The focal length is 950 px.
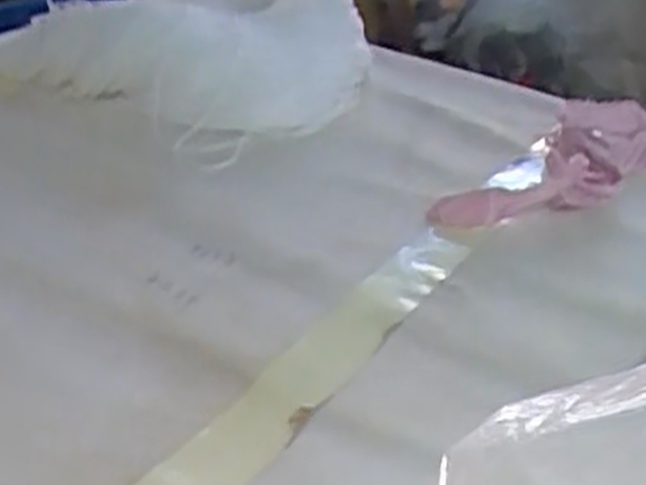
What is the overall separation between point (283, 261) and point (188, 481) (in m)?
0.239

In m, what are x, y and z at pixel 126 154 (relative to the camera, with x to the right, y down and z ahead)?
(-0.155, -0.070, 0.752)

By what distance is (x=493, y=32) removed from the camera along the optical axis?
8.355 ft

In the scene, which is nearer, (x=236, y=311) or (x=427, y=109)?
(x=236, y=311)

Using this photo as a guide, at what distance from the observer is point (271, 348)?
23.24 inches

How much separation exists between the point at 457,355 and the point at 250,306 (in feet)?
0.452

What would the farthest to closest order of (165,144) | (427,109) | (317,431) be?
(427,109), (165,144), (317,431)

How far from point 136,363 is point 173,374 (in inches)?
0.91

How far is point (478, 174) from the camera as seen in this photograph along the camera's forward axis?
931 mm

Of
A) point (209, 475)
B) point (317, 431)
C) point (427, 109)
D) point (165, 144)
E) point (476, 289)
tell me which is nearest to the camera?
point (209, 475)

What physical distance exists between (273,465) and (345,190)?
1.027 feet

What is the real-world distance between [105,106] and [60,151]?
0.196 ft

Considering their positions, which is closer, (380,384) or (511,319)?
(380,384)

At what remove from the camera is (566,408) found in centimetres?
29.0

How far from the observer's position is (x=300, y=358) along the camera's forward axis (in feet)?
1.852

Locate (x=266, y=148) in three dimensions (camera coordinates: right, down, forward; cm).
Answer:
(-4.7, -7.8, 79.2)

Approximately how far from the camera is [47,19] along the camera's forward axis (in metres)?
0.892

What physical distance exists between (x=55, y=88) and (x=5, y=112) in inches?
1.80

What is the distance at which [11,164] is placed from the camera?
0.743 metres

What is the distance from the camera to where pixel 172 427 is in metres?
0.517

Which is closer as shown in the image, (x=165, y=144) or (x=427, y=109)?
(x=165, y=144)

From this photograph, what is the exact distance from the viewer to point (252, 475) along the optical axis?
0.489m

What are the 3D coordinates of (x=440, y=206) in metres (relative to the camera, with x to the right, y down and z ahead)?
(0.094, -0.029, 0.756)
